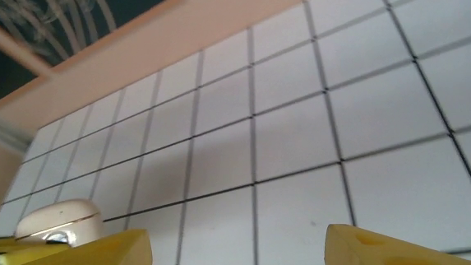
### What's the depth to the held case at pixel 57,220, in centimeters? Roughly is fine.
21 cm

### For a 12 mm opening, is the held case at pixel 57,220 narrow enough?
No

